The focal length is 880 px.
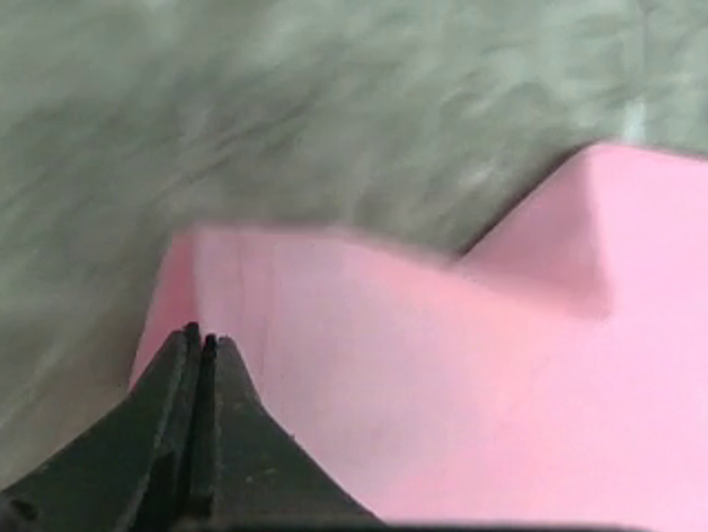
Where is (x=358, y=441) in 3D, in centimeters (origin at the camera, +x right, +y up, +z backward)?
(0.1, -4.8, -24.4)

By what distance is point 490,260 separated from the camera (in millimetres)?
248

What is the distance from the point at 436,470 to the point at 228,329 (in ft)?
0.253

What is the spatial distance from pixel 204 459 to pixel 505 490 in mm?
189

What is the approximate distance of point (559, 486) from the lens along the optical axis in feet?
0.895

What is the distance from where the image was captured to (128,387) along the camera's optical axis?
8.15 inches

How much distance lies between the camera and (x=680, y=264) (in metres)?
0.276

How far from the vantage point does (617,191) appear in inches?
10.33

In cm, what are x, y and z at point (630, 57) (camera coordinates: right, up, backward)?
(7.8, 6.0, -25.9)

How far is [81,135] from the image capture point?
19.5 centimetres

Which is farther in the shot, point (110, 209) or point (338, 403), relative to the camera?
point (338, 403)

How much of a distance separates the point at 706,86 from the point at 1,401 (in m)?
0.218

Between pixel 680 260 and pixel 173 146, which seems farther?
pixel 680 260

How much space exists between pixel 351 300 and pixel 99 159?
3.03 inches

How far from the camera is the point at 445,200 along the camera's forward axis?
238 mm

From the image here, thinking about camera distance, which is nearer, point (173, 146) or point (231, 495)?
point (231, 495)

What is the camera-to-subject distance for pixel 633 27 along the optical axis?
0.258 m
